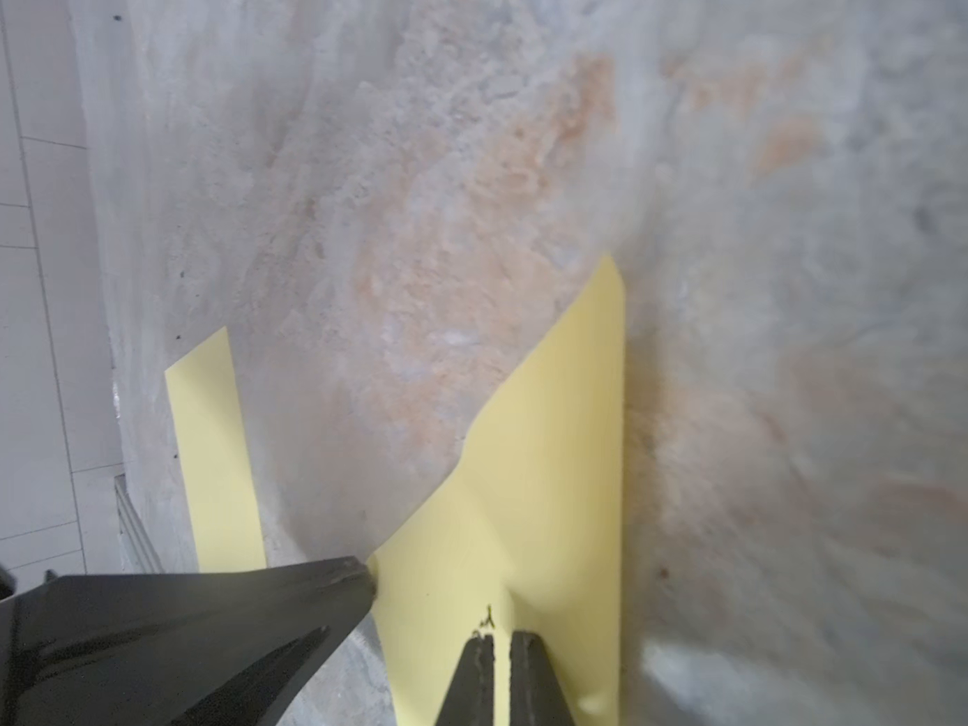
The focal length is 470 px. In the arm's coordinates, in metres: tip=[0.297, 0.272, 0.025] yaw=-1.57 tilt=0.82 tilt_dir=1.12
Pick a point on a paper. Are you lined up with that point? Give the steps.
Paper: at (505, 549)
Going straight down, the gripper lands at: (542, 628)
Gap right in the picture ≈ -0.011 m
Gap up in the picture ≈ 0.013 m
Picture right, in the arm's axes = (cos(yaw), sin(yaw)) = (cos(-1.57), sin(-1.57)) = (0.001, -1.000)
Picture up, in the arm's axes = (-sin(yaw), cos(yaw)) = (1.000, 0.001)
Move = gap right × picture right + gap up × picture up = -0.011 × (0.001, -1.000) + 0.013 × (1.000, 0.001) = (0.013, 0.011) m
New position = tip + move = (0.297, 0.272) + (0.013, 0.011) = (0.310, 0.283) m
Length of the move = √(0.013² + 0.011²) = 0.017 m
Lined up (within 0.02 m)? 0.017 < 0.02, so yes
